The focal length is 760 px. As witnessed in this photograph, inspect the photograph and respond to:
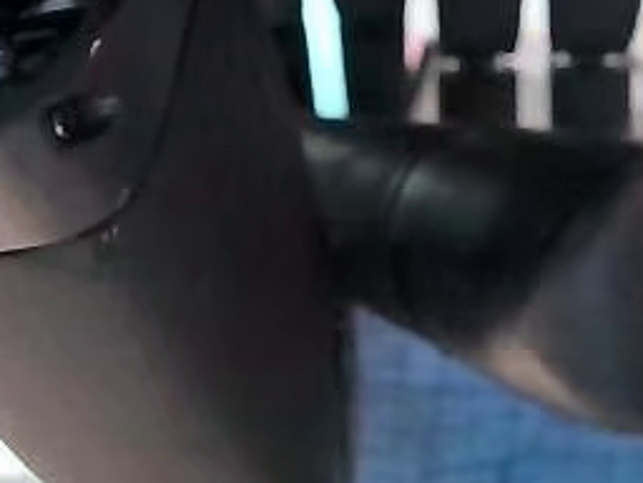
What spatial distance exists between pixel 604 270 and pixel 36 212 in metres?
0.06

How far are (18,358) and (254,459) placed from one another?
0.086ft

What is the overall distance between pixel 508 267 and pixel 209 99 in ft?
0.13

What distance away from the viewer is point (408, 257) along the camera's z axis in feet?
0.31

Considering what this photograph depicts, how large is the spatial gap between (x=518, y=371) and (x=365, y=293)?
0.02 m

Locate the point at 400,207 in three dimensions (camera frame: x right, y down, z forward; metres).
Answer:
(0.010, -0.005, 0.099)

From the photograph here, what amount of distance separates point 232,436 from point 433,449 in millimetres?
149

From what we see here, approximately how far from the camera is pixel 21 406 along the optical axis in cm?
7.2

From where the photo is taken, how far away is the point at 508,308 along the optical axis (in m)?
0.08

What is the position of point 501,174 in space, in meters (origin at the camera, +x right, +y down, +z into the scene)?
(0.023, -0.008, 0.093)

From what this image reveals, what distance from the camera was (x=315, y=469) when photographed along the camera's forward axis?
0.09m

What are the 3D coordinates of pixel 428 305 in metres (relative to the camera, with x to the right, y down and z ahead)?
(0.013, 0.007, 0.090)

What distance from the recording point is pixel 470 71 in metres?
0.12

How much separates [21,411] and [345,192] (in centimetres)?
5.1

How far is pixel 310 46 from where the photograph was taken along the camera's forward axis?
134mm

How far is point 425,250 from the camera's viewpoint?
0.303 feet

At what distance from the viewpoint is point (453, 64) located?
5.08 inches

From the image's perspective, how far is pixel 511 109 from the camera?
0.12m
